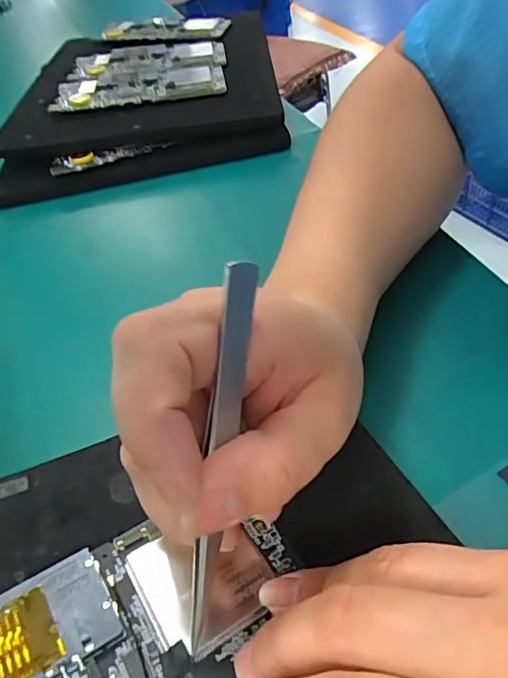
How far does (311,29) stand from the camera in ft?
7.705

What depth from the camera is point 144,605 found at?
0.565ft

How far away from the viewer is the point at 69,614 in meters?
0.165

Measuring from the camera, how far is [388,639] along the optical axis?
11.9 centimetres

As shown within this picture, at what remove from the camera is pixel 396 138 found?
10.71 inches

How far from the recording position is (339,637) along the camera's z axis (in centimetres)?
12.4

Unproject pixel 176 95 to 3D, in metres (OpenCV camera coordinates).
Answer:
(-0.067, -0.210, 0.441)

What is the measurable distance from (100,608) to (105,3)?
1.066 meters

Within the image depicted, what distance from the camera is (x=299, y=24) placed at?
2411 mm

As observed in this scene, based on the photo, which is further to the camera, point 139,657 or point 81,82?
point 81,82

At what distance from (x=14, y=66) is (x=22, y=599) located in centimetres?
90.7

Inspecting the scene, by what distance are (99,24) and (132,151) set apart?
70.4 centimetres

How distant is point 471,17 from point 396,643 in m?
0.278

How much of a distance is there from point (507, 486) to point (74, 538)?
0.173m

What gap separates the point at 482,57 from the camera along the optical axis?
0.836ft

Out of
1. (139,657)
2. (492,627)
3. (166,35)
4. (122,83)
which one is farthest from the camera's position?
(166,35)

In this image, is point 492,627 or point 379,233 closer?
point 492,627

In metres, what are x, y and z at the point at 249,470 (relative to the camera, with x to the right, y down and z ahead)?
(-0.001, 0.034, 0.134)

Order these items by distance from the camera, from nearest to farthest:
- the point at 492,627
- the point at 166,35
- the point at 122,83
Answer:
1. the point at 492,627
2. the point at 122,83
3. the point at 166,35

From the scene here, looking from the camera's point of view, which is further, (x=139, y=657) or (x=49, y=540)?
(x=49, y=540)

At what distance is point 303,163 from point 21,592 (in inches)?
14.00

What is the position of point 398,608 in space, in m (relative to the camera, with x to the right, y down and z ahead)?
(0.035, 0.065, 0.123)

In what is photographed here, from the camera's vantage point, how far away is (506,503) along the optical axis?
0.203 meters
